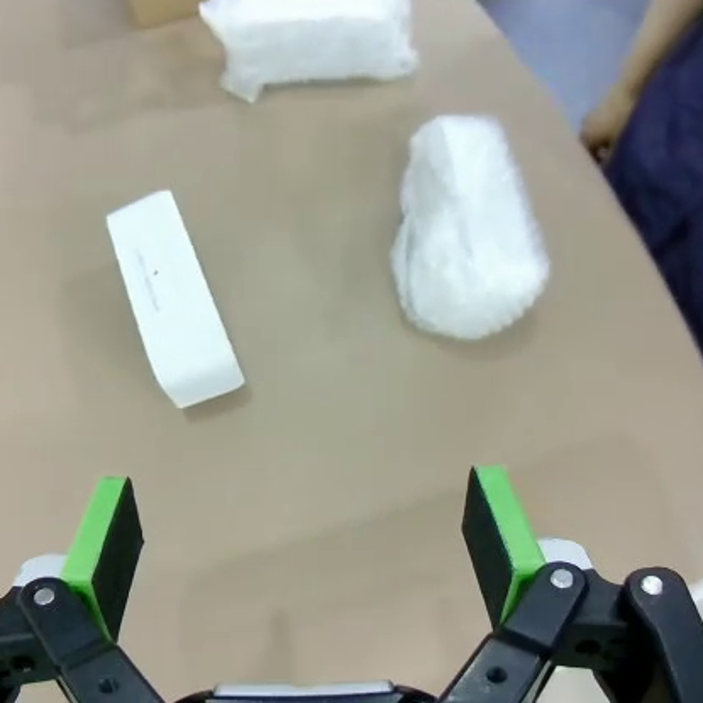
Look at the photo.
**To switch this shot from landscape to portrait, suppose you rotate it a quarter turn to the right, clockwise. Would the bare clock then sit below or above the wrapped clocks?**
Above.

**If the gripper were directly over the bare clock but should be over the wrapped clocks, which way should it shift to correct the error, right or left?**
Right.

